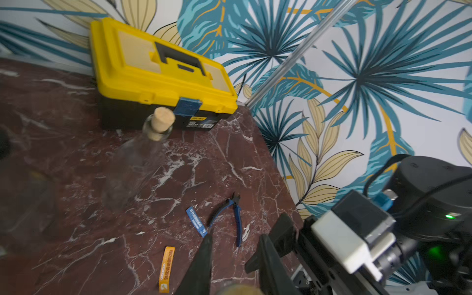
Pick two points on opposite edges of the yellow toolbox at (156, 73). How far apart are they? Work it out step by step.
True span ~ 34.9 cm
Edges: (95, 73), (227, 74)
Apparent span = sqrt((227 - 95)**2 + (74 - 73)**2) = 132 px
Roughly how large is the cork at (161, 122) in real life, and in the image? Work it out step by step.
True span ~ 2.8 cm
Edges: (158, 132), (167, 108)
Apparent span = sqrt((167 - 158)**2 + (132 - 108)**2) = 26 px
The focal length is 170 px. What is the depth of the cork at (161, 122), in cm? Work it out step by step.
Distance from the camera = focal length * true span / apparent span = 170 * 2.8 / 26 = 18.3 cm
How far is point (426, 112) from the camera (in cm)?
51.6
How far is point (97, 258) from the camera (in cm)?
29.5
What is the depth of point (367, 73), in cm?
61.1
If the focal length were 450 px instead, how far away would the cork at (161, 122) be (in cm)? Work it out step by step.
Distance from the camera = focal length * true span / apparent span = 450 * 2.8 / 26 = 48.5 cm
